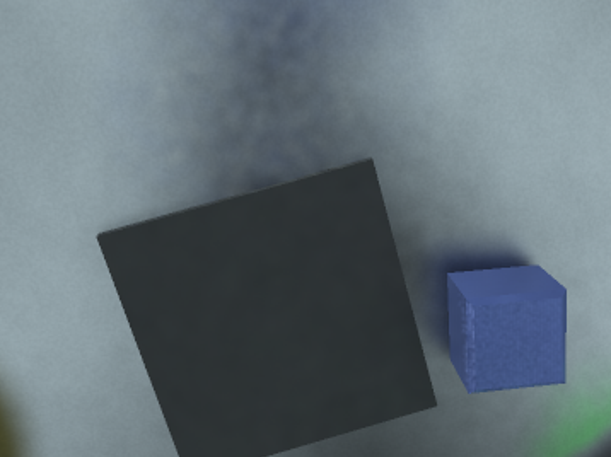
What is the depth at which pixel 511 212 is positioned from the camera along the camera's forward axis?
185 mm

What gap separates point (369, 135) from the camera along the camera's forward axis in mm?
180

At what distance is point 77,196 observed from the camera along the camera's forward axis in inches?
7.14

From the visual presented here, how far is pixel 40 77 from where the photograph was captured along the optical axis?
0.175 metres

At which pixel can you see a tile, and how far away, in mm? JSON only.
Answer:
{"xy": [272, 318], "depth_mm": 186}

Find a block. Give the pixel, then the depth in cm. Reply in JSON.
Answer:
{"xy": [507, 328], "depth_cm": 16.8}

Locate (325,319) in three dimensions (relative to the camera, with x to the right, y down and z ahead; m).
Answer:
(0.005, 0.022, 0.186)

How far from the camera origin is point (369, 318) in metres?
0.187

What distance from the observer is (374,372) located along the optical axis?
19.0cm

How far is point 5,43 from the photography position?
0.569ft

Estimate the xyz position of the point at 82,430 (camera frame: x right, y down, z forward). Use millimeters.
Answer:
(-53, 49, 194)

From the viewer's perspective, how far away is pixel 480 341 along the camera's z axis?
0.553 ft
